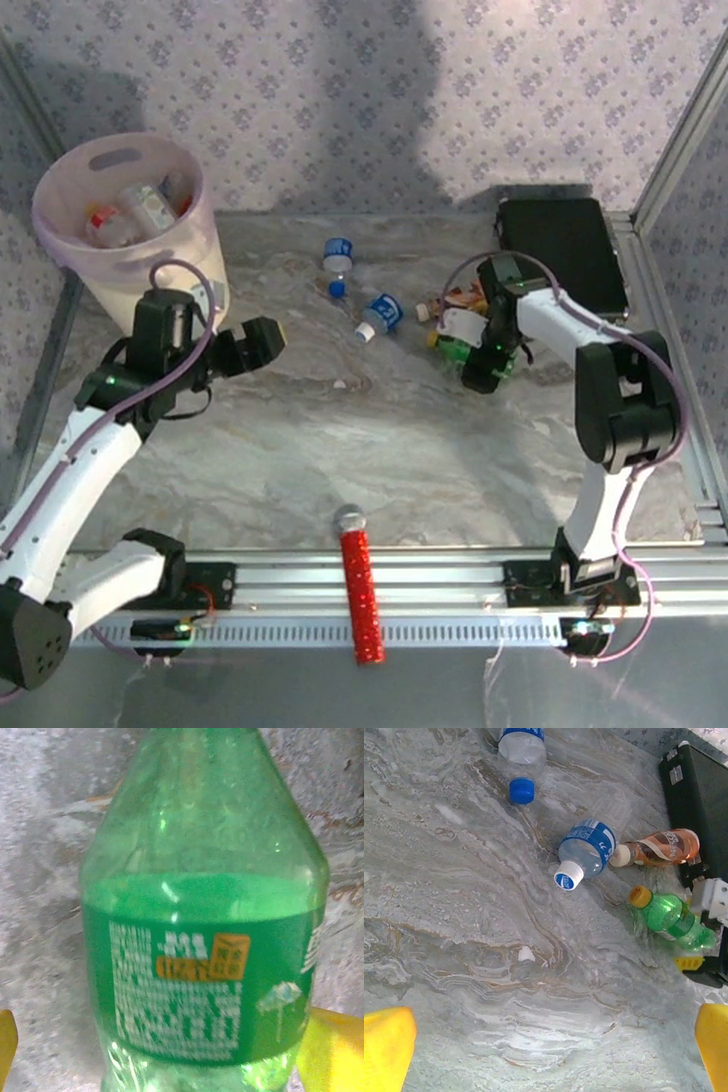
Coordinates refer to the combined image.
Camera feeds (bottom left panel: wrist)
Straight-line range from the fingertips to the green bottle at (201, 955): 4.6 cm.
